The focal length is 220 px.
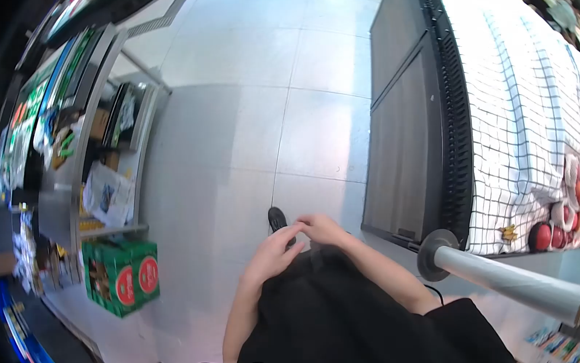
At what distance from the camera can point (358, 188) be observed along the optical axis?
1.342 m

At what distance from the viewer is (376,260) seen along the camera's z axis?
1.243 feet

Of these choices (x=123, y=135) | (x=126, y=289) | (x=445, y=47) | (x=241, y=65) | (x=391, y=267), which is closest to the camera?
(x=391, y=267)

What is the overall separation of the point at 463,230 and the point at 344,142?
41.34 inches

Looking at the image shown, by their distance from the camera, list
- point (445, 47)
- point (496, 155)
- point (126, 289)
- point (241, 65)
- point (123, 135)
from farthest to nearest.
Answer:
1. point (241, 65)
2. point (123, 135)
3. point (126, 289)
4. point (445, 47)
5. point (496, 155)

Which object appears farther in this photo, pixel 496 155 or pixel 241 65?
pixel 241 65

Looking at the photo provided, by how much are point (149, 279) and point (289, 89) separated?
5.283 feet

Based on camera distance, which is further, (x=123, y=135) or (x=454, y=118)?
(x=123, y=135)

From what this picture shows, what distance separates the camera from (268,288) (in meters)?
0.380

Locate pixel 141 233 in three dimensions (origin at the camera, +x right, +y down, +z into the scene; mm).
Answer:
(-1052, 338, 1289)

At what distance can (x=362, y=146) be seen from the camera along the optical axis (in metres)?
1.373

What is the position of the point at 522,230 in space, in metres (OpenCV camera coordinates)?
(0.706, 0.133, 0.385)

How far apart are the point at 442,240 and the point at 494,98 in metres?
0.483

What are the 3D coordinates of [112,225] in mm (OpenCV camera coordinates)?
(-1233, 267, 1150)

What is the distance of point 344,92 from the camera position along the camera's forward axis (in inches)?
55.34

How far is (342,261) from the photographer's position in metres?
0.443

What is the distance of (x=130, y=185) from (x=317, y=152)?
1.270 meters

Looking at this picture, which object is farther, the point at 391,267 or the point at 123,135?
the point at 123,135

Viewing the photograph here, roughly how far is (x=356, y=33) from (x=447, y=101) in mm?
1224

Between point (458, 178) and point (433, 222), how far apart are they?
145 millimetres

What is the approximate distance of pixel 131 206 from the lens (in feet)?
3.980

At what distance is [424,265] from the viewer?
1.254 feet

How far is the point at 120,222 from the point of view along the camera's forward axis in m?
1.176
